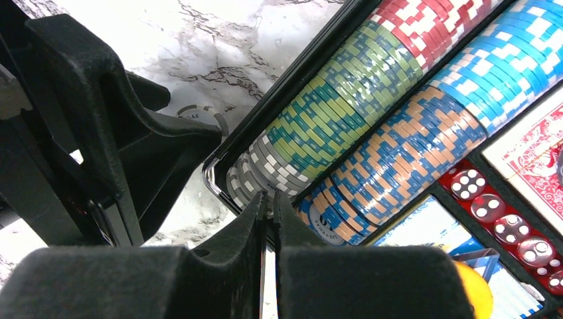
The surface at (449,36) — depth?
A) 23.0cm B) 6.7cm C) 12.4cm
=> C)
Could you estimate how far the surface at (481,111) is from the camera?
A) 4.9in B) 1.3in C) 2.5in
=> A)
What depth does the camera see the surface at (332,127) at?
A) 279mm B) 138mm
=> B)
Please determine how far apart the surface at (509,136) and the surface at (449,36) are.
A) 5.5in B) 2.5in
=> B)
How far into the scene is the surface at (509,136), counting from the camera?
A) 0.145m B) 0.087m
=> A)
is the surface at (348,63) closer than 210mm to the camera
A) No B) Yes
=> B)
